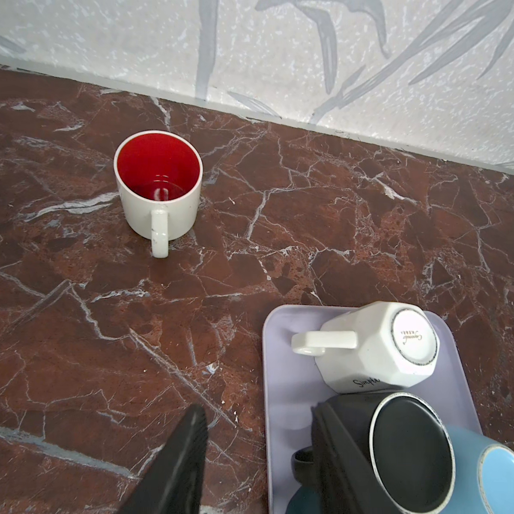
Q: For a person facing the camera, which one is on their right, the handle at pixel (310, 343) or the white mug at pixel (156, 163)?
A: The white mug.
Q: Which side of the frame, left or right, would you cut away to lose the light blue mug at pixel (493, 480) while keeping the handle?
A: Right.
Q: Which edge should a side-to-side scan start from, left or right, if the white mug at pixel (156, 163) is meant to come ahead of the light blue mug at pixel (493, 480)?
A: Left.
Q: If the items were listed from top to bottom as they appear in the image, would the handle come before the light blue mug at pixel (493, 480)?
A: Yes.
